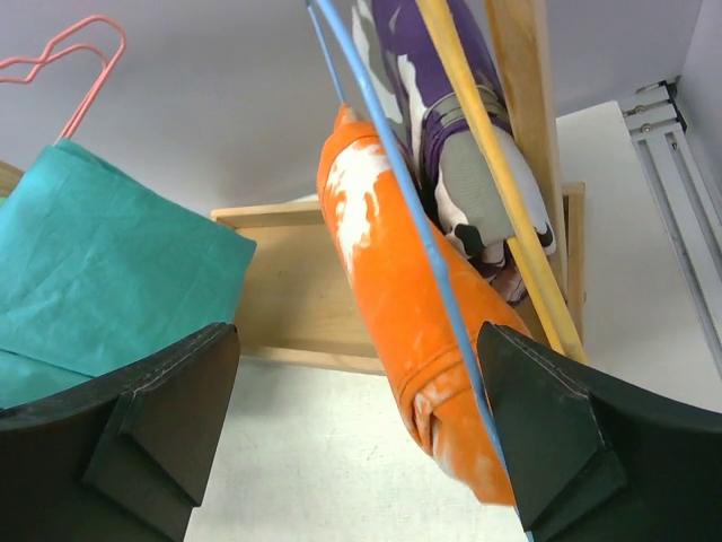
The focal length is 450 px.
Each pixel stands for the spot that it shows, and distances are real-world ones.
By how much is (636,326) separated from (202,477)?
1.641 feet

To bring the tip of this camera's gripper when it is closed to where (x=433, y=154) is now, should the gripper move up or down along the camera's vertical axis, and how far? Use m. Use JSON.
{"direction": "up", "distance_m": 0.078}

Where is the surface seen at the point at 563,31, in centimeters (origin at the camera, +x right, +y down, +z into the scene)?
(22.5, -26.2, 48.3)

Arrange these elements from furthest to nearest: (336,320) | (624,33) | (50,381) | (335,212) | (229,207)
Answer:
1. (229,207)
2. (336,320)
3. (624,33)
4. (50,381)
5. (335,212)

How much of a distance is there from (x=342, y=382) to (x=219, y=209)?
362 mm

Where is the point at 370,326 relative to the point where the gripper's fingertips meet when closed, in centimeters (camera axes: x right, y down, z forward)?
(0.9, 1.0, 7.5)

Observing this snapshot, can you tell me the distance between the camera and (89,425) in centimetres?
6.8

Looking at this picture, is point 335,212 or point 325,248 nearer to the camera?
point 335,212

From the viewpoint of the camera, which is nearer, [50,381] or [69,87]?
[50,381]

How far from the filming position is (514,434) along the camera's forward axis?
0.381 feet

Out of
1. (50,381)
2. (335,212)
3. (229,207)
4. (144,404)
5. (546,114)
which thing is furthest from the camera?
(229,207)

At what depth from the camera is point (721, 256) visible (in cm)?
47.3

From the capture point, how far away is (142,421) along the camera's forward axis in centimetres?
8.4

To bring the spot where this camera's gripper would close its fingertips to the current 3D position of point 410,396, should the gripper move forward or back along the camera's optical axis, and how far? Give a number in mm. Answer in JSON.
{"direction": "forward", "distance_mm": 49}

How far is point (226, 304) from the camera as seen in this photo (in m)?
0.522

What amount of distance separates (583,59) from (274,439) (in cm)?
62.8

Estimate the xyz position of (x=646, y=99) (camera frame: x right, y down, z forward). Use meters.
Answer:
(0.365, -0.214, 0.555)

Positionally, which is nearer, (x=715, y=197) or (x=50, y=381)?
(x=50, y=381)

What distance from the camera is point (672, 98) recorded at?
54.2 cm

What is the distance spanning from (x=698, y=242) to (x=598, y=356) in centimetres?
16.8

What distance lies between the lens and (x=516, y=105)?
0.628ft

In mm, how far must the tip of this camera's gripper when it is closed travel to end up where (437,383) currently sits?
61

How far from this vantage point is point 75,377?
41.1cm

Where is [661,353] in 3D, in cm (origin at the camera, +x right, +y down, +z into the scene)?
(31.9, 8.9, 46.2)

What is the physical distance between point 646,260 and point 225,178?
0.588m

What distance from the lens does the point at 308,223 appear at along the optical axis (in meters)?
0.704

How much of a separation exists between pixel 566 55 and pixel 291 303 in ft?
1.599
